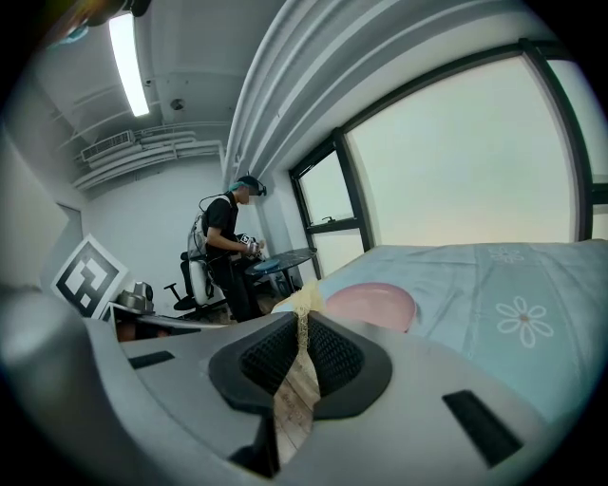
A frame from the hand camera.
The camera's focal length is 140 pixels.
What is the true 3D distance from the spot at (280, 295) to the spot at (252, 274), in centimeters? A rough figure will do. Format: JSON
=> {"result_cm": 116}
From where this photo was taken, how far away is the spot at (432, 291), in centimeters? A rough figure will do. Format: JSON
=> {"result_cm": 31}
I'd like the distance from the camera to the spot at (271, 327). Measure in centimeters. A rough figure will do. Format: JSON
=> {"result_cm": 8}
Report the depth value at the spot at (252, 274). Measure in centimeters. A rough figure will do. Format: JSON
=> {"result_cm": 119}
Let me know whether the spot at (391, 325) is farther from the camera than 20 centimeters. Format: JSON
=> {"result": true}
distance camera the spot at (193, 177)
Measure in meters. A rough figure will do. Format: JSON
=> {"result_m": 2.00}
